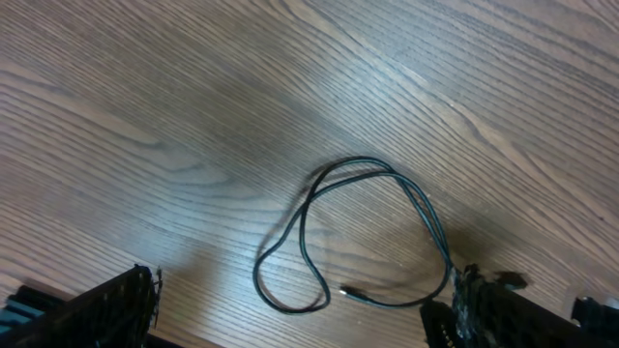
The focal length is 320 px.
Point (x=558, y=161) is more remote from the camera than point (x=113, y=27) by 2.1 in.
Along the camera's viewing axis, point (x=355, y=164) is 11.5 in out.
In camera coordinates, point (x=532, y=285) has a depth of 13.6 in.
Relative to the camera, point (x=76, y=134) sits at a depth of 10.8 in.
